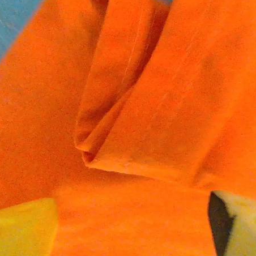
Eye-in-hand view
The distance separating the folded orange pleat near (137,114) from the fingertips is 0.037 meters.
